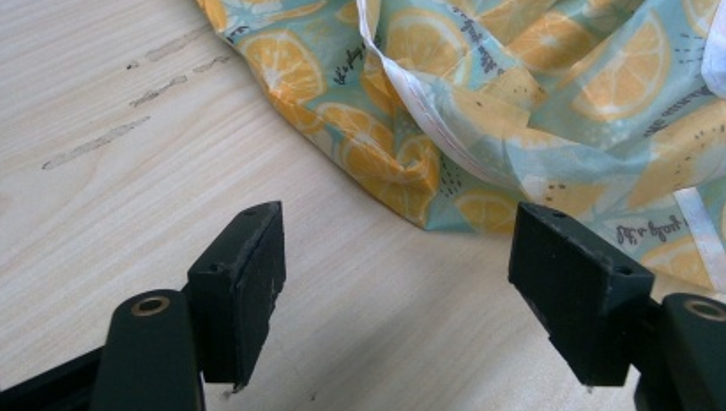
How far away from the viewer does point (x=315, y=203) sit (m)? 0.164 m
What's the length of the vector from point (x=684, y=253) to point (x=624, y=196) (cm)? 4.1 cm
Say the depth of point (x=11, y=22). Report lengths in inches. 8.1 in
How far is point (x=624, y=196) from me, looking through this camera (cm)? 11.0 cm
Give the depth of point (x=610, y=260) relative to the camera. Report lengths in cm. 7.0 cm
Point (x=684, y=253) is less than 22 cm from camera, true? yes
